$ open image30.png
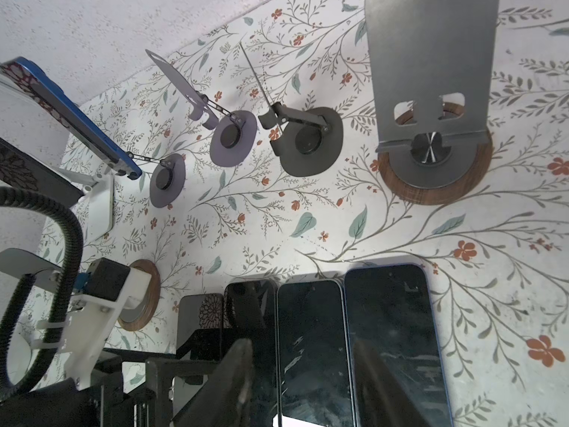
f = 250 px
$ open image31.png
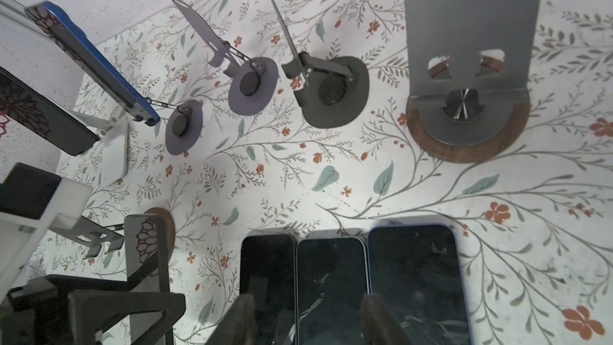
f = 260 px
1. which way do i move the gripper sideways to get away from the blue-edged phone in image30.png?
right
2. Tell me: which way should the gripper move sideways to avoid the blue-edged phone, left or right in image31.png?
right
